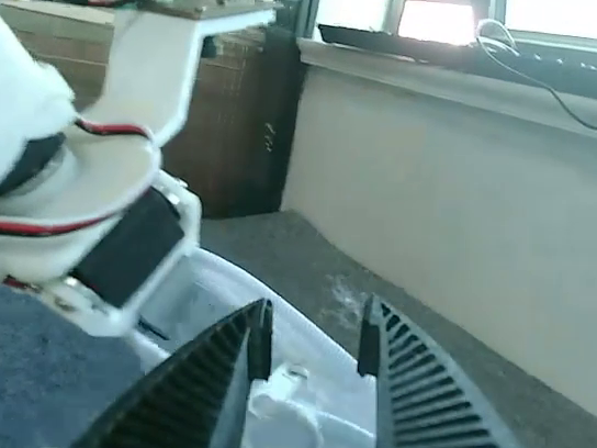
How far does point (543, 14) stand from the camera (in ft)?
2.67

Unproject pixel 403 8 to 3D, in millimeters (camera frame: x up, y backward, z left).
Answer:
(369, -841, -179)

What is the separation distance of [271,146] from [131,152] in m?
0.68

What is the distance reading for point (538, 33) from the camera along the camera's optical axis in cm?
81.8

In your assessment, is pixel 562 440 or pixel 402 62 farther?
pixel 402 62

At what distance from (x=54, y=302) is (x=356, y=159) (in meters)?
0.58

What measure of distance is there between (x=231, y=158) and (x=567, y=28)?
58.1 centimetres

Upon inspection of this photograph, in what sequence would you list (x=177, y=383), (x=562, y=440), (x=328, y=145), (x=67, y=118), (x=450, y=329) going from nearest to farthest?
(x=177, y=383) < (x=67, y=118) < (x=562, y=440) < (x=450, y=329) < (x=328, y=145)

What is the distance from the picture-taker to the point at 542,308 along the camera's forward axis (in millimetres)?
482

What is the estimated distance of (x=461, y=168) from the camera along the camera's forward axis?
0.54 metres

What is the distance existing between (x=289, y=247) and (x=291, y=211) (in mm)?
148

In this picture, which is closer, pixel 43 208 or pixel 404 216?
pixel 43 208

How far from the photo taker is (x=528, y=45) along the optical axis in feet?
2.75

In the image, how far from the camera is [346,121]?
2.272 ft

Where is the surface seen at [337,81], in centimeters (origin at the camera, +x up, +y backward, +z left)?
(20.1, -69.8, -5.5)

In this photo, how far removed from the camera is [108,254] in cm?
13.4

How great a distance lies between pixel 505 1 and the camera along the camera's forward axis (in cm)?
87.9

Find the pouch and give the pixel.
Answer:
(222,305)
